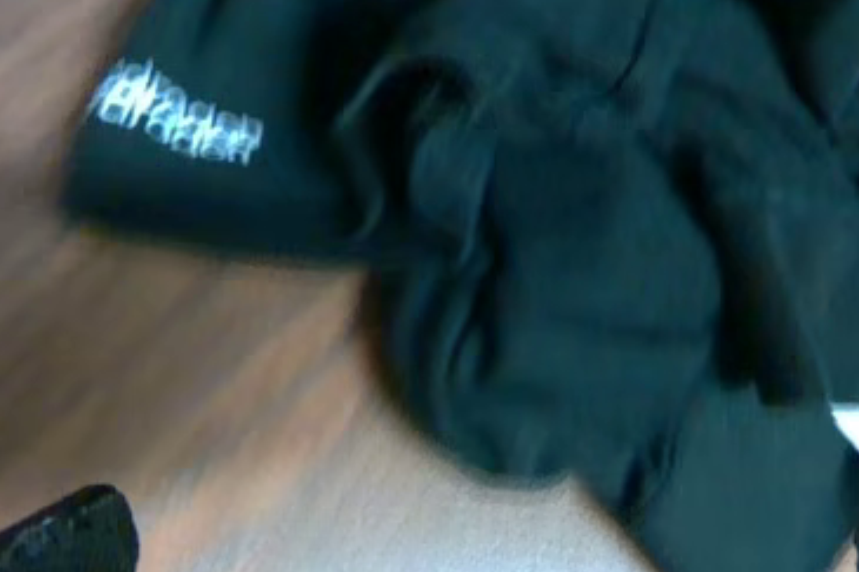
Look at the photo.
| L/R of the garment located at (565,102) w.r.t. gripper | right |
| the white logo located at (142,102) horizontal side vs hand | left |
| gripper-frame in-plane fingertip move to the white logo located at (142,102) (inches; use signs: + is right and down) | (-3.4, -0.9) |
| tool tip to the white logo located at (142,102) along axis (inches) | 4.4 |
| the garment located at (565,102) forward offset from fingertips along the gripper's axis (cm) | 13.3 |
